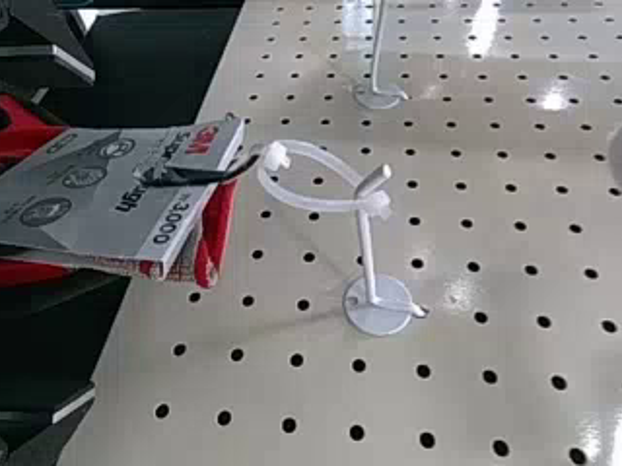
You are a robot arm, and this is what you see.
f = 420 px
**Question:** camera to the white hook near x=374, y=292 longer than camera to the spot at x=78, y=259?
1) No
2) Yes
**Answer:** 2) Yes

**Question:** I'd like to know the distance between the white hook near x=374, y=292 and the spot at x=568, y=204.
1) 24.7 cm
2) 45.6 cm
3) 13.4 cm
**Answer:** 3) 13.4 cm

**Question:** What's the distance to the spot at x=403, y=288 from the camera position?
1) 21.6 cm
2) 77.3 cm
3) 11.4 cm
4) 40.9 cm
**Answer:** 1) 21.6 cm

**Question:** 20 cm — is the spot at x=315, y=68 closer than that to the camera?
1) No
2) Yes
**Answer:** 1) No

